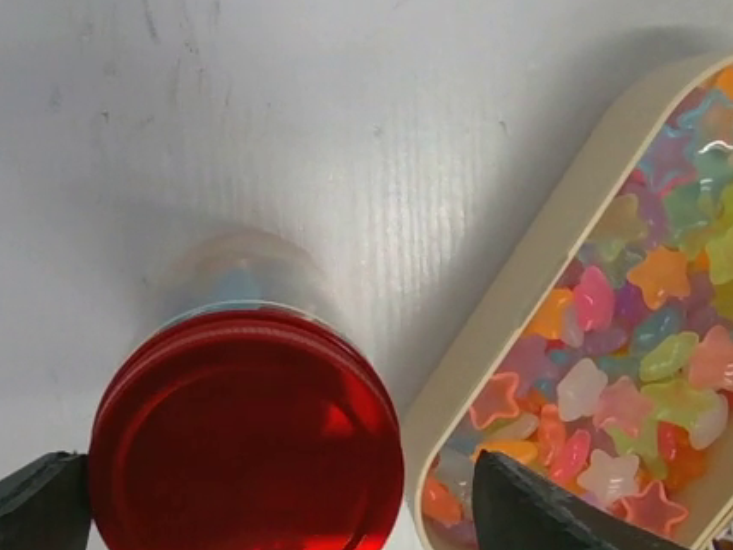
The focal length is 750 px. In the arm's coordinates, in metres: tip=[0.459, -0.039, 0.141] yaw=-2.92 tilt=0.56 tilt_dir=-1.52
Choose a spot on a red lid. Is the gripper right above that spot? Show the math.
Red lid: at (244, 437)
Spot straight below the gripper: (279, 469)
Offset right in the image ~ -0.007 m
Offset up in the image ~ 0.011 m
Image right, in the arm's axes = (cos(yaw), sin(yaw)) = (cos(-2.92), sin(-2.92)) = (-0.976, -0.220)
Image up, in the arm's axes = (-sin(yaw), cos(yaw)) = (0.220, -0.976)
Move = offset right * image right + offset up * image up = -0.007 * (-0.976, -0.220) + 0.011 * (0.220, -0.976) = (0.009, -0.009) m
Goal = tip + move = (0.459, -0.039) + (0.009, -0.009) = (0.468, -0.048) m
Distance to move = sqrt(0.009**2 + (-0.009)**2) = 0.013 m
Lined up (within 0.02 m)? 0.013 < 0.02, so yes
